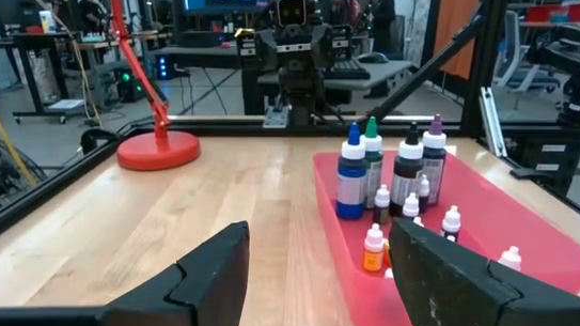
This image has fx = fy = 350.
Tell me the distance between the spot at pixel x=153, y=53 and the bottles located at x=408, y=175. Reply in plain English. -> I'd say 433.8 cm.
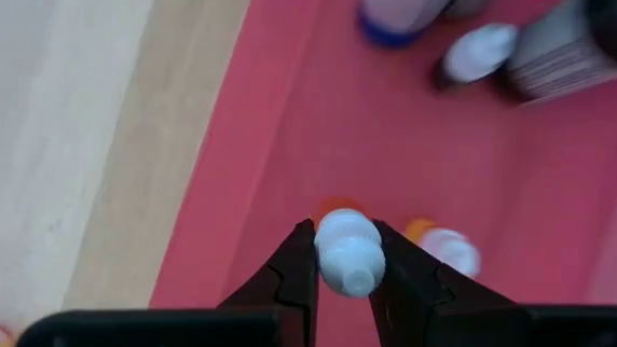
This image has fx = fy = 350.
Tell me the distance between the tiny white bottle located at x=347, y=263 and the spot at pixel x=343, y=221. Reply in plain English. -> I'd say 1.4 cm.
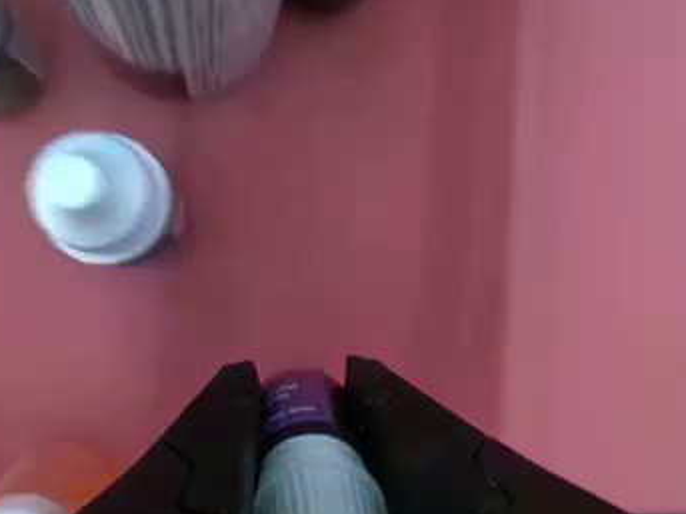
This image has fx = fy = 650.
Tell me the distance between the spot at pixel x=293, y=303 and the spot at pixel x=411, y=103. Reply in plain English. -> I'd say 4.8 cm.
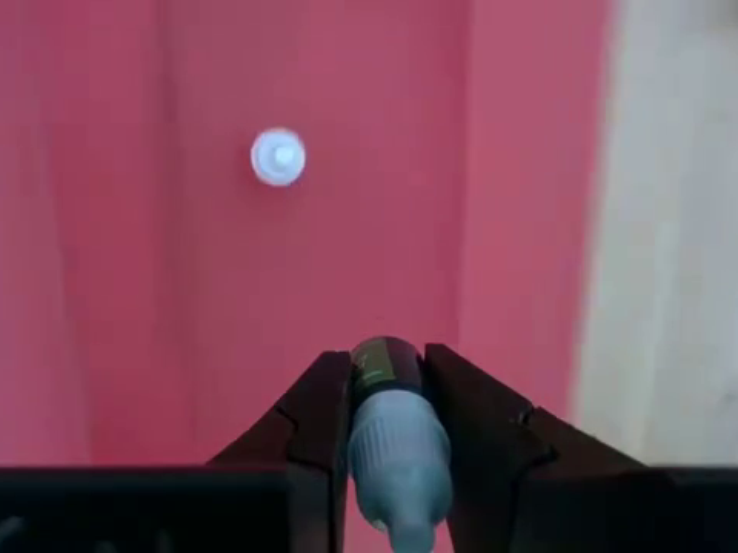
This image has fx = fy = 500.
Tell me the distance between the pale cap located at x=392, y=438 and the spot at pixel x=455, y=48. Reply in plain English. -> I'd say 17.5 cm.
